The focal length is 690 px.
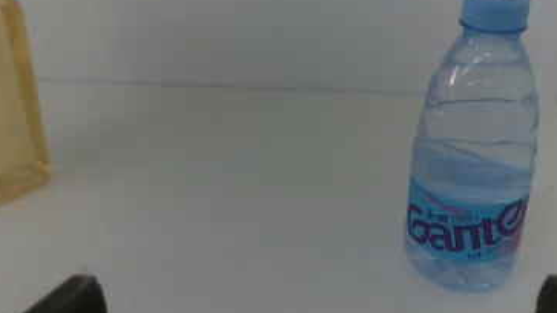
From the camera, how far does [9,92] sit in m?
0.435

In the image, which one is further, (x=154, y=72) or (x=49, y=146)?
(x=154, y=72)

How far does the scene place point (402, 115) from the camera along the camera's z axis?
0.603 meters

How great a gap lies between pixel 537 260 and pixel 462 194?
0.316 feet

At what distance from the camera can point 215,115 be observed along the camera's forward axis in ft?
1.939

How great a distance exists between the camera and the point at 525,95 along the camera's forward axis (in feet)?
1.144

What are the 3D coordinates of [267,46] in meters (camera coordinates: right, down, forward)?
(-0.010, -0.099, 0.624)

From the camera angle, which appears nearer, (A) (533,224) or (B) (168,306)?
(B) (168,306)

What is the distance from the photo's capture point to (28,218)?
17.48 inches

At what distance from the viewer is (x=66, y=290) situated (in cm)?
10.8

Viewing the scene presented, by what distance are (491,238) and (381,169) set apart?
15.5cm

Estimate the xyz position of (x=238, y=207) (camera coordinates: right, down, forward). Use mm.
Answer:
(-27, 34, 462)

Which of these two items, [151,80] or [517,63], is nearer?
[517,63]

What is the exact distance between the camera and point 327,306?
1.239ft

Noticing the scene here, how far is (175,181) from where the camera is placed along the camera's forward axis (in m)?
0.491

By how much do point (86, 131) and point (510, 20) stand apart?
13.83 inches

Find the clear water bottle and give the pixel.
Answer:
(473, 151)

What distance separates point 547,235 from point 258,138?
0.226 m
